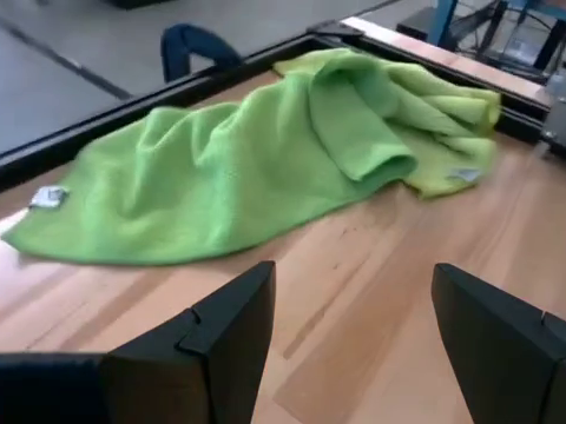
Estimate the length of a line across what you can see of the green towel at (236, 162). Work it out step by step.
True size ≈ 37.6 cm
Edges: (20, 221), (491, 93)
Apparent size = √((491 - 20)² + (221 - 93)²) = 488 px
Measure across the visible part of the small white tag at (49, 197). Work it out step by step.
True size ≈ 1.9 cm
Edges: (33, 197), (65, 197)
Apparent size = 65 - 33 = 32 px
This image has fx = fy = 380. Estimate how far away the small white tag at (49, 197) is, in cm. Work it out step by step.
Distance from the camera = focal length · true size / apparent size = 380 · 1.9 / 32 = 22.6 cm
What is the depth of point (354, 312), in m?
0.211
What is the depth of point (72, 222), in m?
0.227
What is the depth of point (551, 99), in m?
0.428
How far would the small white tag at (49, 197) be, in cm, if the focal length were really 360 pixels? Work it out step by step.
Distance from the camera = focal length · true size / apparent size = 360 · 1.9 / 32 = 21.4 cm
